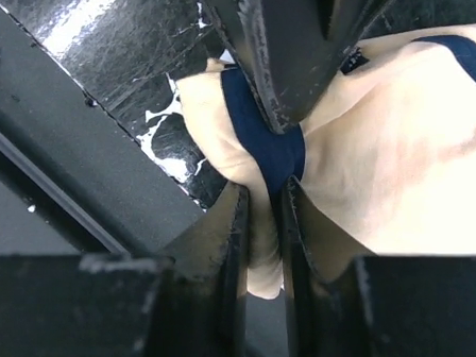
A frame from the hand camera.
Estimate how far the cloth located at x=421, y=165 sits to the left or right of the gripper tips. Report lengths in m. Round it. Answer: 0.05 m right or so.
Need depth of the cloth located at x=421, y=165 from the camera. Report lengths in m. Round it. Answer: Approximately 0.14 m.
